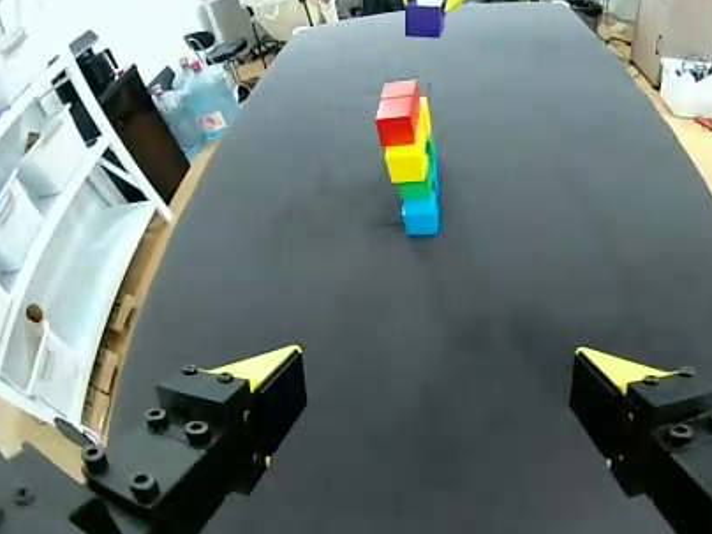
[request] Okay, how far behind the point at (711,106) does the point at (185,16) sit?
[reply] 103.7 cm
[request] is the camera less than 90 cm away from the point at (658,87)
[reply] no
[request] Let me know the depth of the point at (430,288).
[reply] 32.8 cm
